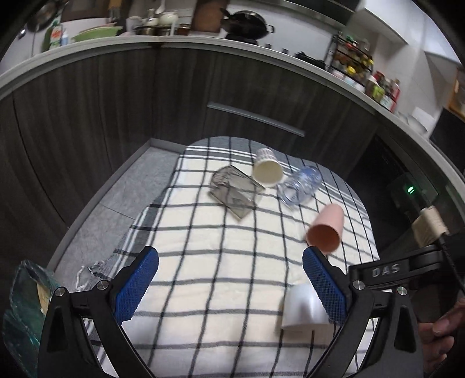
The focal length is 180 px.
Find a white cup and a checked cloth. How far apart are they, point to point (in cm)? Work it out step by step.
White cup: at (267, 174), depth ≈ 40.6 cm
Checked cloth: at (207, 317), depth ≈ 20.6 cm
Difference across the image ≈ 24.9 cm
Depth difference = 40.6 - 20.6 = 20.0 cm
Total distance = √(difference across the image² + depth difference²) = √(24.9² + 20.0²) = 31.9 cm
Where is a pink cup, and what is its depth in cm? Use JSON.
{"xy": [325, 231], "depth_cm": 32.8}
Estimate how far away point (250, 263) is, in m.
0.281
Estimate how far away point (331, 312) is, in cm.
6.4
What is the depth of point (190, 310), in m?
0.207
